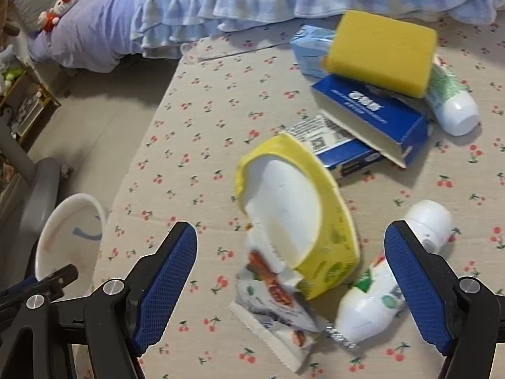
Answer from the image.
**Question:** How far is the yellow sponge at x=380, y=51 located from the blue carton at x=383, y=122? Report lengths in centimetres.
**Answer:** 5.9 cm

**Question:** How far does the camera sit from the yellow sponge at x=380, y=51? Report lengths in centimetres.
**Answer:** 23.1 cm

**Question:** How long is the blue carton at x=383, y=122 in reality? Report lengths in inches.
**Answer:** 4.1 in

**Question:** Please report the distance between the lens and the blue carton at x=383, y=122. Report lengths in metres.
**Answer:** 0.230 m

